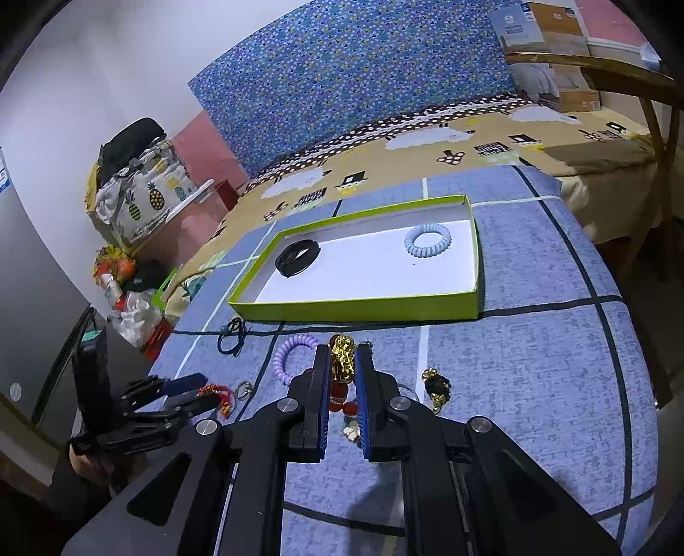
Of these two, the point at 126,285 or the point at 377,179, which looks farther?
the point at 126,285

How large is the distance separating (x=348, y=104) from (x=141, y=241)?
124.6 cm

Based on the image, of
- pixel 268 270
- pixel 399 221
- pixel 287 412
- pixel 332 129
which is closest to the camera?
pixel 287 412

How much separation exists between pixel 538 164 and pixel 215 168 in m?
1.714

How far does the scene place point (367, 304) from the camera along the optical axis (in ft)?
0.706

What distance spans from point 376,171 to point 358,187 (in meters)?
0.108

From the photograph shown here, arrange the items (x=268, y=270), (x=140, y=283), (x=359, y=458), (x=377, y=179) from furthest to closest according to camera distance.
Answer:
(x=140, y=283), (x=377, y=179), (x=268, y=270), (x=359, y=458)

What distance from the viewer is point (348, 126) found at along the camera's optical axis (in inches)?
48.44

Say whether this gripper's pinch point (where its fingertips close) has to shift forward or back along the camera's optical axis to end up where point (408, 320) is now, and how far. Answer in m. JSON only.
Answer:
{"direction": "forward", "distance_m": 0.087}

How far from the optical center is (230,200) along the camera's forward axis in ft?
4.525

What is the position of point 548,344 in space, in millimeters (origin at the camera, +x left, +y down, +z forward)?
(-151, 41, 144)

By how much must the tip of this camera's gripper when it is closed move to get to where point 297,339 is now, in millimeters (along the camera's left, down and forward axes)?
(43, 14, 120)

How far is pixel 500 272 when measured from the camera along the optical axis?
0.680 ft

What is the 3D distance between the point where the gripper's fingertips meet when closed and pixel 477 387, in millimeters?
100

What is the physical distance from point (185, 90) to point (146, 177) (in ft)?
2.611

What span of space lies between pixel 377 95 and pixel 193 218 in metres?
1.095

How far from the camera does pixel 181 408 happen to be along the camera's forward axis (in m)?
0.194

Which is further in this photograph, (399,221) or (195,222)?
(195,222)

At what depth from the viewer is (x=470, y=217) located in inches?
9.58

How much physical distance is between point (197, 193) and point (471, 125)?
122.7 cm

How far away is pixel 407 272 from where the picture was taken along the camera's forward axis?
10.29 inches

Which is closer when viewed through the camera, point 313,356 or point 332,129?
point 313,356

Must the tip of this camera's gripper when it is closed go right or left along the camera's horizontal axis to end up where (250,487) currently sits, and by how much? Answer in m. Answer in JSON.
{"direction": "left", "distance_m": 0.020}

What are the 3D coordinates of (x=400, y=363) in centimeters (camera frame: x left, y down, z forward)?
(-4.6, 5.9, 19.4)

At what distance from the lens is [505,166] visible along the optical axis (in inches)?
13.00

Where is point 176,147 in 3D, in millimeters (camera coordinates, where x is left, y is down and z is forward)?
(1111, -949, 1345)

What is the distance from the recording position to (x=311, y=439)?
0.063 meters
